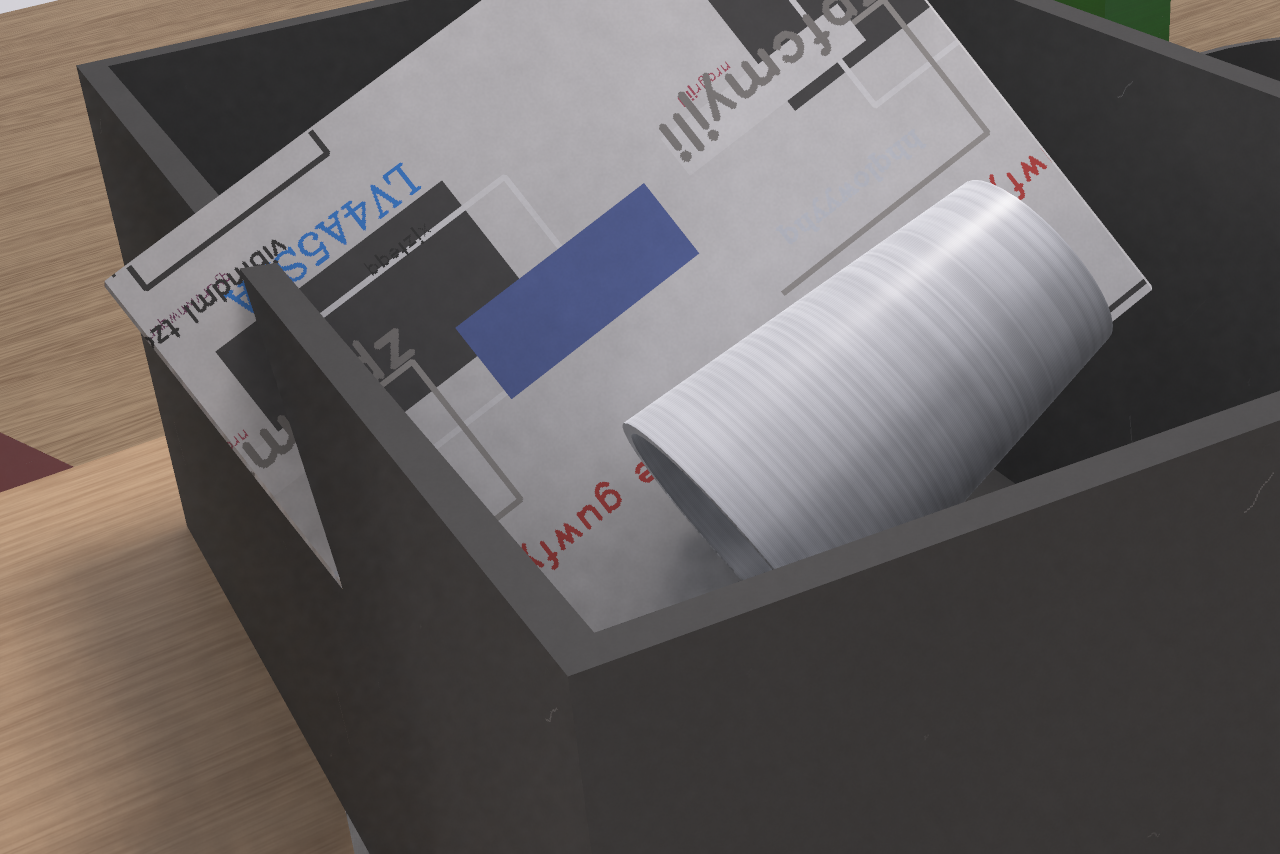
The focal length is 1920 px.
Looking at this photo, what's the depth of the cup located at [878, 386]? (in inches) Answer in JSON.
Answer: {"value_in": 15.5}
Depth reading at the surface at [753, 565]? (in inches) Answer in JSON.
Answer: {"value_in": 17.5}
Please report the distance between the lens and the surface at [835, 479]. (in inches) Answer in JSON.
Answer: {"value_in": 15.3}
Of the two, the surface at [1160, 1] and the surface at [827, 194], which is closest to the camera? Answer in JSON.
Answer: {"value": "surface at [827, 194]"}
How far apart, point to point, are the cup located at [878, 386] and the surface at [276, 92]? (in inches) Answer in JSON.
Answer: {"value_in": 11.9}
Can you tell how far the surface at [957, 61] is from the camera? (in inches) Answer in JSON.
Answer: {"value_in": 18.3}
